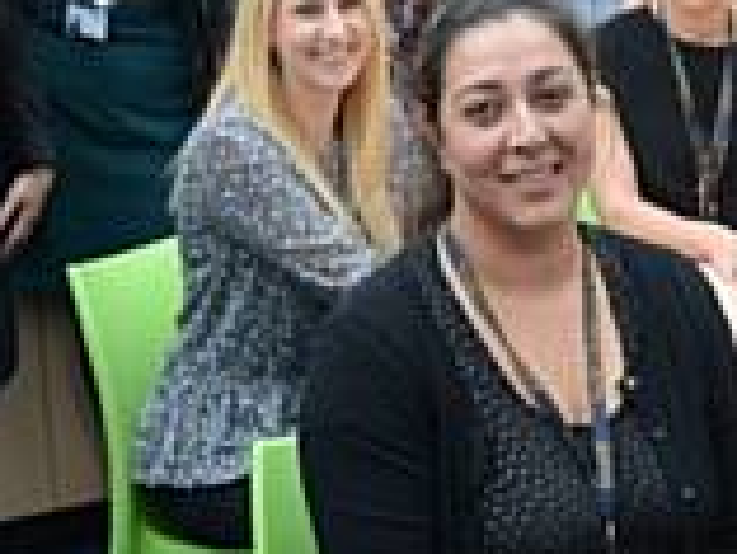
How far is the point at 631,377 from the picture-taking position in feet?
7.15

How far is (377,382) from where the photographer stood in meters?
2.06

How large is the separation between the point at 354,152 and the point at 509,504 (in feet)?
3.64

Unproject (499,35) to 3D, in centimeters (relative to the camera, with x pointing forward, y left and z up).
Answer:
(219, -12, 22)

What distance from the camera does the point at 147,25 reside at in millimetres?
4111

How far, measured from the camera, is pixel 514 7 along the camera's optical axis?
2223 millimetres

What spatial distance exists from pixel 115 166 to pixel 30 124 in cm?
23

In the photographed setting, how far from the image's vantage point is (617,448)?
7.06 ft

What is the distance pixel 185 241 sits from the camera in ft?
10.2

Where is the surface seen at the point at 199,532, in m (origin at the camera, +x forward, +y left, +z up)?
(3.09, 0.21, -0.33)

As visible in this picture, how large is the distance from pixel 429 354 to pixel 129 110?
2.12 m

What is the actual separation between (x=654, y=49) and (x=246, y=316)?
2.45 ft

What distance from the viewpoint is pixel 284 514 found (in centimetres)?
218

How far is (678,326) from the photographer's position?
221 centimetres

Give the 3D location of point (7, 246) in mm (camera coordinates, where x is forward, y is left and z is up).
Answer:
(4022, 583, 51)

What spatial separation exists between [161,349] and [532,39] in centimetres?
110

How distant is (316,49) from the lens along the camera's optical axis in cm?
309
